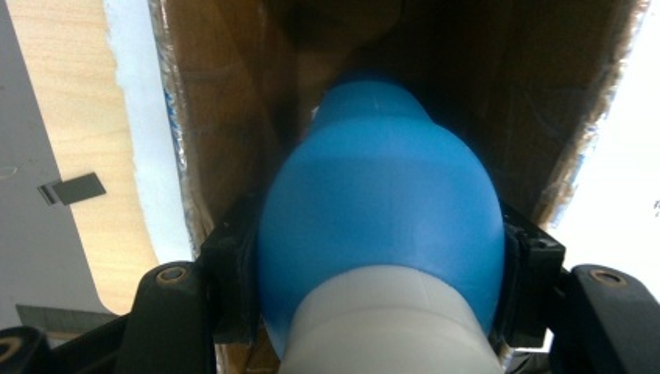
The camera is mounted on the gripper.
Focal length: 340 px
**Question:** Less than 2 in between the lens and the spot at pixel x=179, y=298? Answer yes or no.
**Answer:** no

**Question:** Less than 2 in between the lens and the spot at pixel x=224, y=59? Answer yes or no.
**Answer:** no

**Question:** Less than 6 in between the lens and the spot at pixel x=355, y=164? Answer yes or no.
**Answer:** yes

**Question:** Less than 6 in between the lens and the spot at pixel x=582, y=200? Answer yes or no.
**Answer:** no

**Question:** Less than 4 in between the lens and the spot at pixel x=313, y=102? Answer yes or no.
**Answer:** no

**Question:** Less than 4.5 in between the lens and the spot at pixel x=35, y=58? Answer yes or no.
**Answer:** no

